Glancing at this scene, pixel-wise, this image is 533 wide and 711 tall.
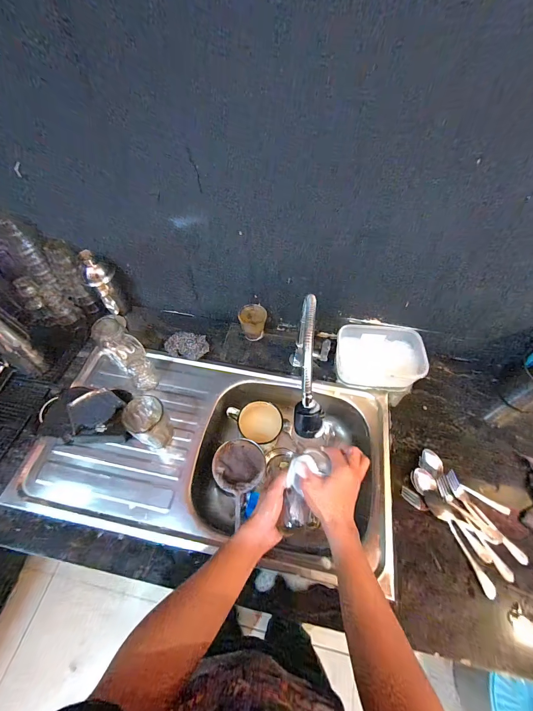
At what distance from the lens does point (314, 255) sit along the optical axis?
725 millimetres

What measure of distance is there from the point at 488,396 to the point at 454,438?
0.575ft

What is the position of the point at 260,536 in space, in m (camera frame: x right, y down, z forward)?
(-0.009, 0.274, 0.454)

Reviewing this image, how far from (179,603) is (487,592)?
1.693ft

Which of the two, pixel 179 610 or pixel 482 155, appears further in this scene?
pixel 482 155

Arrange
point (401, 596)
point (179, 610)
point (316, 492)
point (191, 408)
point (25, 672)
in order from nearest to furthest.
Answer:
1. point (179, 610)
2. point (316, 492)
3. point (401, 596)
4. point (191, 408)
5. point (25, 672)

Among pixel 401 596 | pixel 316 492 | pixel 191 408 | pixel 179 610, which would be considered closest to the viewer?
pixel 179 610

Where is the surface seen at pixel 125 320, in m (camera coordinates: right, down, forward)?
(-0.401, -0.098, 0.851)

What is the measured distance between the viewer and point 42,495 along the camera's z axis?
1.959ft

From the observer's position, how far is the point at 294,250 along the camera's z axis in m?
0.73

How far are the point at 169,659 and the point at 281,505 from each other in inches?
8.77

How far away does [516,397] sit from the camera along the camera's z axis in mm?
727

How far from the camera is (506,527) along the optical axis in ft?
1.89

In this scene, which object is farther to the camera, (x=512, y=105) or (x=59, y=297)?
(x=59, y=297)

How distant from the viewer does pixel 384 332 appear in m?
0.76

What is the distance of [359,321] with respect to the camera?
2.496ft

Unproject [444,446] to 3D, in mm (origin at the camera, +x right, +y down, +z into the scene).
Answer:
(399, 202, 669)

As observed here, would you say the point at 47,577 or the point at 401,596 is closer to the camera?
the point at 401,596

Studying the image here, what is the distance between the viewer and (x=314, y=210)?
0.68m

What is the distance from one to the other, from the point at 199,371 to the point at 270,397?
19.1cm

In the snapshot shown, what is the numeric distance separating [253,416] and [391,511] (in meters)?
0.34

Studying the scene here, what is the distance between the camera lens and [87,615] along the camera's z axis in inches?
49.48

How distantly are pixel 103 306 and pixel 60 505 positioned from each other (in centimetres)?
50.1
